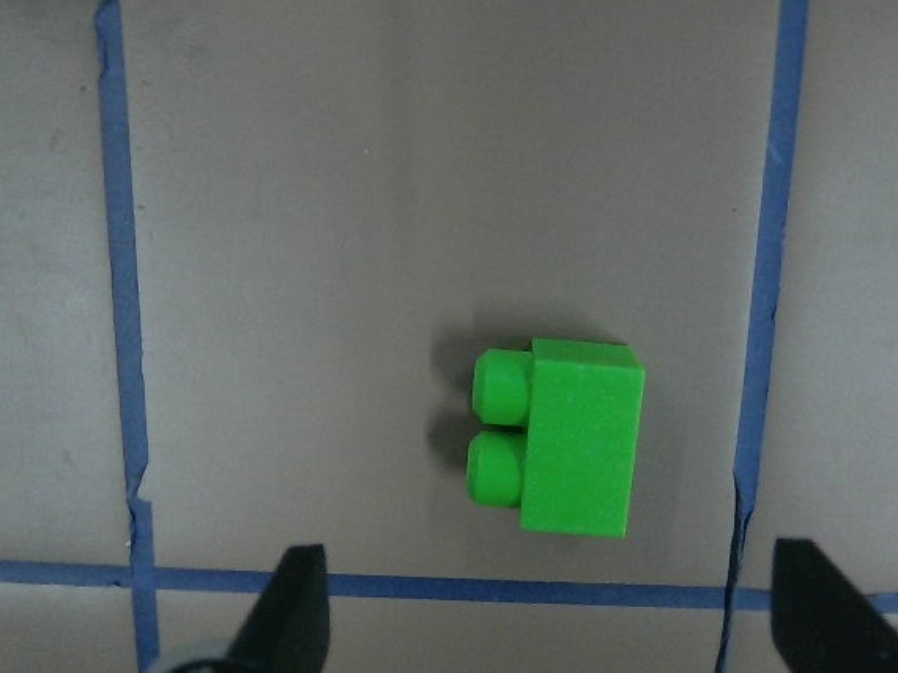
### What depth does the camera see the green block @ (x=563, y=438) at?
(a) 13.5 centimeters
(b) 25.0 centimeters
b

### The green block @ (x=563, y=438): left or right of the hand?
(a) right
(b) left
a

